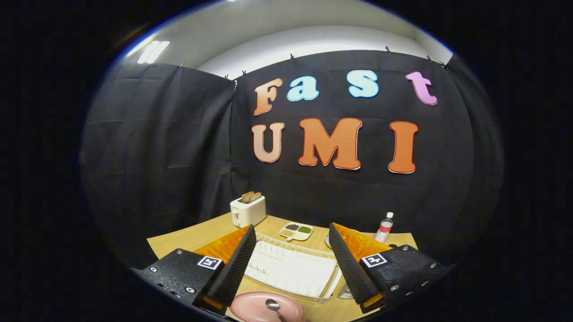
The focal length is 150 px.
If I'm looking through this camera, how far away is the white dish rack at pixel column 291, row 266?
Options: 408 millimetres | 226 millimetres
408 millimetres
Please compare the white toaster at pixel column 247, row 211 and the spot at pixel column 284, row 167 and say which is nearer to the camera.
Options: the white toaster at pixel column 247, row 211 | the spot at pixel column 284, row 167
the white toaster at pixel column 247, row 211
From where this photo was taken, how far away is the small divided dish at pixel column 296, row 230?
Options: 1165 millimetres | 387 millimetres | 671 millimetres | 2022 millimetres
671 millimetres
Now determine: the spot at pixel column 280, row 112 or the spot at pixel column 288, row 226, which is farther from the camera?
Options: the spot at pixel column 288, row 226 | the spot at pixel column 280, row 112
the spot at pixel column 280, row 112
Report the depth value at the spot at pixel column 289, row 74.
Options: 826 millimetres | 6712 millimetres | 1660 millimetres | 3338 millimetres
826 millimetres
